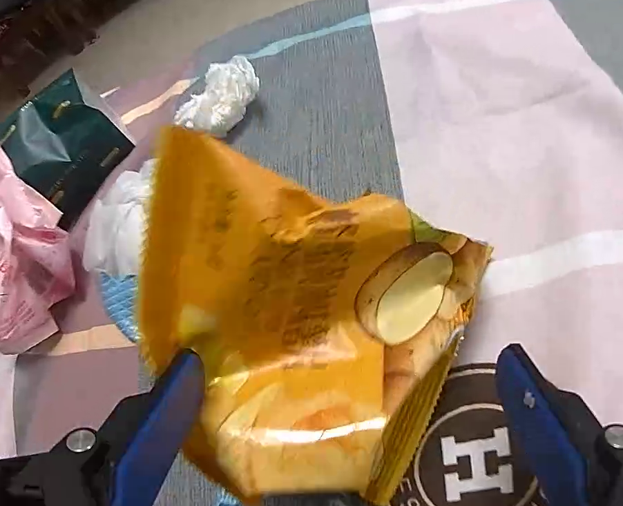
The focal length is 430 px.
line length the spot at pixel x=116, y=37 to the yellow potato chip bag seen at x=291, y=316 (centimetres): 224
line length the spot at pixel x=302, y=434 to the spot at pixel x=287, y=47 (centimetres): 27
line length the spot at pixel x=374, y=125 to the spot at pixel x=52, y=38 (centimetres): 292
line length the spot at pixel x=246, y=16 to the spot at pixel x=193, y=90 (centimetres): 126
